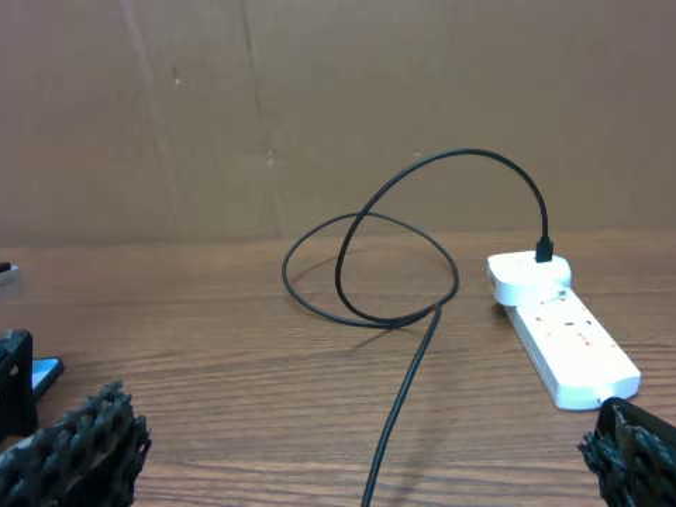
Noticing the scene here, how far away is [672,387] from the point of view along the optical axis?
1.030 feet

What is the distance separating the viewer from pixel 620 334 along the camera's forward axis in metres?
0.375

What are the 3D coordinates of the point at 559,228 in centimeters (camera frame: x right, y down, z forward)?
(29.4, -3.3, 58.1)

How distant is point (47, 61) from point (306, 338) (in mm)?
486

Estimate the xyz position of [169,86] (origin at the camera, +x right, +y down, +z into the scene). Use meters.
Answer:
(-0.207, -0.207, 0.582)

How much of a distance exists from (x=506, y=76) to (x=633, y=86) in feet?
0.483

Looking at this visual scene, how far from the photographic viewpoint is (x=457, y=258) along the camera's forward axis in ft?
1.760

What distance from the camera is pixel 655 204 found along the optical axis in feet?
1.821

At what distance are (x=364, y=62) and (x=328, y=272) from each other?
0.820 ft

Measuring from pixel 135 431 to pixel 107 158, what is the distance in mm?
628

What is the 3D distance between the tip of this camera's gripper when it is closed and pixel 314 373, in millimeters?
295

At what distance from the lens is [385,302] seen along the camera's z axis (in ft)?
1.538

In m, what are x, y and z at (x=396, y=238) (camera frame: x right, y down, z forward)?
(0.079, -0.020, 0.604)

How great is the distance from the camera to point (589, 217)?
1.890ft

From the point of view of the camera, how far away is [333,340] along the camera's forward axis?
1.375 feet

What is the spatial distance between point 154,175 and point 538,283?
0.513 meters

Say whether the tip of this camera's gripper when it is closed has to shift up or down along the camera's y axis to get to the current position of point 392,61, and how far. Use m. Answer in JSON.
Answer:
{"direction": "up", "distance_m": 0.259}

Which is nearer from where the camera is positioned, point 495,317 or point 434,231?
point 495,317

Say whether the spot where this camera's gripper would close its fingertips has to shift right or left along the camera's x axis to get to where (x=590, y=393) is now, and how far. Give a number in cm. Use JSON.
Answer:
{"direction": "right", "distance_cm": 16.6}

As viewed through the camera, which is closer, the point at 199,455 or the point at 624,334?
the point at 199,455

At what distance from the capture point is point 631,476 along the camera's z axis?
0.079m

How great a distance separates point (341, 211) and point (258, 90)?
0.184m

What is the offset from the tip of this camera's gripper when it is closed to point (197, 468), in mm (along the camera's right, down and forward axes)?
(-99, 108, 216)

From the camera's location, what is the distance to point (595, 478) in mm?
262

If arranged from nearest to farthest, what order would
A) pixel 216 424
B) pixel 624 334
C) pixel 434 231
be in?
pixel 216 424
pixel 624 334
pixel 434 231

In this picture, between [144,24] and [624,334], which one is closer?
[624,334]

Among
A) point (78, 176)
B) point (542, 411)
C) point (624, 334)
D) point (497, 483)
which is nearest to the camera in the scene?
point (497, 483)
